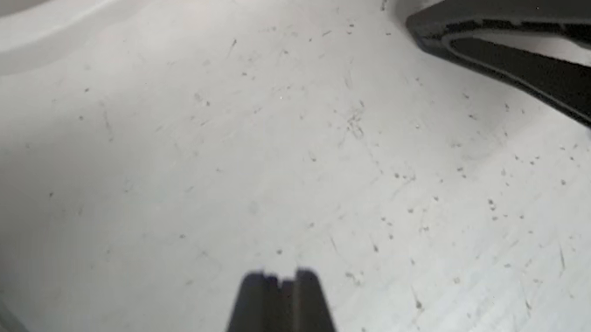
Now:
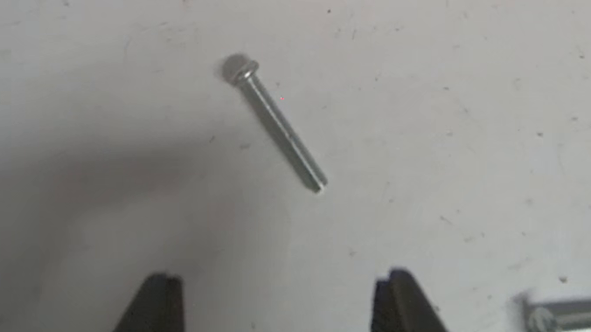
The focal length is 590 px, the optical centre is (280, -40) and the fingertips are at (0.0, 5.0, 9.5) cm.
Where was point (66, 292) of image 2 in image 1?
out of view
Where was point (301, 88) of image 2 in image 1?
[30, 284]
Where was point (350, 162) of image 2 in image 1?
out of view
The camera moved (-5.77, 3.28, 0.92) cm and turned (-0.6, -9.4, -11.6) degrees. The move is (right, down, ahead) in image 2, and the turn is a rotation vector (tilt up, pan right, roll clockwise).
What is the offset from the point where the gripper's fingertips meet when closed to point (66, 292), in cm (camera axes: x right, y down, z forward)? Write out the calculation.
In image 1: out of view, so can't triangulate
Estimated depth ≈ 12.5 cm
Right of the camera ≈ -4.5 cm
Down from the camera ≈ 6.6 cm
Offset = (right, down, depth) − fingertips = (-4.5, 6.6, 12.5) − (0.0, 5.0, 9.5) = (-4.5, 1.6, 3.0) cm
Between the fingers? no
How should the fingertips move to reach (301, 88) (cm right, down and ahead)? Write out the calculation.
In image 1: (30, 284)
Lens distortion: small
Without the rotation = (30, 284) rotated by (0.6, 9.4, 11.6) degrees = (84, 213)
Shift in x = 84 − 301 = -217 px
Pixels from centre = 84 − 280 = -196 px
Depth = (focal length × move right − pixels from centre × move ahead) / shift = (590 × (-5.77) − (-196) × 0.92) / (-217) = (-3404.3 − (-180.32)) / (-217) = -3223.98 / (-217) = 14.9 cm
Right of the camera ≈ 0.5 cm
Down from the camera ≈ 3.0 cm
Offset = (right, down, depth) − fingertips = (0.5, 3.0, 14.9) − (0.0, 5.0, 9.5) = (0.5, -2.0, 5.4) cm
Between the fingers? no
